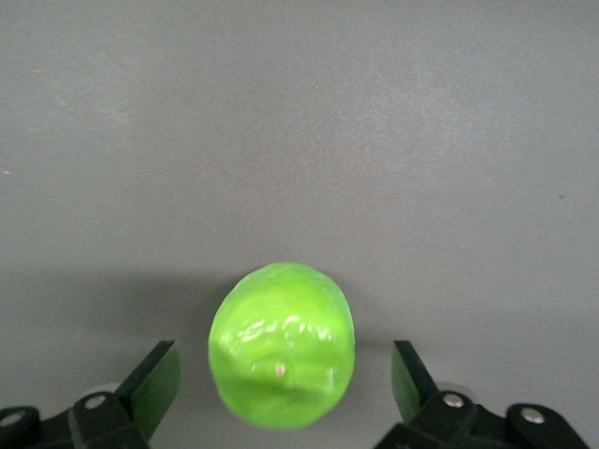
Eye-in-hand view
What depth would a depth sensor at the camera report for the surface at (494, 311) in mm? 223
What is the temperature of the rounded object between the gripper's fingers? The temperature of the object cannot be determined from the photo.
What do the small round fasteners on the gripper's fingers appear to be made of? Silver-coloured metal.
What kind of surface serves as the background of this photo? The background is a plain, smooth grey surface.
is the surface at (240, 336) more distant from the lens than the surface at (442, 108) Nope
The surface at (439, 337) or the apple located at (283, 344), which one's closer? apple located at (283, 344)
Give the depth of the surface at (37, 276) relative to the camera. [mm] 216
